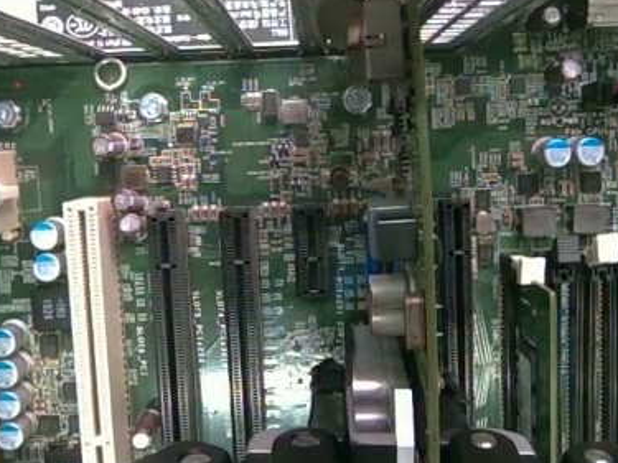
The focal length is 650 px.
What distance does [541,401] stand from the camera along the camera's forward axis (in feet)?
0.59

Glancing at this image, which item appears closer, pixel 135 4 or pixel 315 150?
pixel 135 4

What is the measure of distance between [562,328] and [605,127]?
61mm

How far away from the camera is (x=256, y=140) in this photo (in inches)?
7.38

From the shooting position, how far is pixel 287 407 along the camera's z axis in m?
0.20

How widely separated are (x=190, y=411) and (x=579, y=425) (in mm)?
117

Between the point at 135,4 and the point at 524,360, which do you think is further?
the point at 524,360

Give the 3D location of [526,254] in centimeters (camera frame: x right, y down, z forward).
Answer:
(6.5, 0.7, 19.0)

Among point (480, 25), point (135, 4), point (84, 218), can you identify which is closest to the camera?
point (135, 4)

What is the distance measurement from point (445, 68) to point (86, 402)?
0.14 metres

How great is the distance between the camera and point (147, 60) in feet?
0.60

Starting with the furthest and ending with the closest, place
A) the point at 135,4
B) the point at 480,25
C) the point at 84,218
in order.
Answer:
the point at 84,218
the point at 480,25
the point at 135,4

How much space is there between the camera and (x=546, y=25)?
174mm

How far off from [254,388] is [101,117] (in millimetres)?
90

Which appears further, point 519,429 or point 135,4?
point 519,429

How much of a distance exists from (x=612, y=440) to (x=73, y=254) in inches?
6.59

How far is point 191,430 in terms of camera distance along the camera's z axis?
0.20 metres

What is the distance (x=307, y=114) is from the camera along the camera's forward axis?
0.608ft

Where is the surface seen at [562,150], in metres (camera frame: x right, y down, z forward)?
(0.072, -0.023, 0.179)

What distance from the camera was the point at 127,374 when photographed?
0.20m

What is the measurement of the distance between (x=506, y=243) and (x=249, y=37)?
95mm

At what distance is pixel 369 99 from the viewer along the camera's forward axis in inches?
7.26

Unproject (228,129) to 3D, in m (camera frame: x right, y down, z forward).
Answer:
(-0.023, -0.030, 0.187)
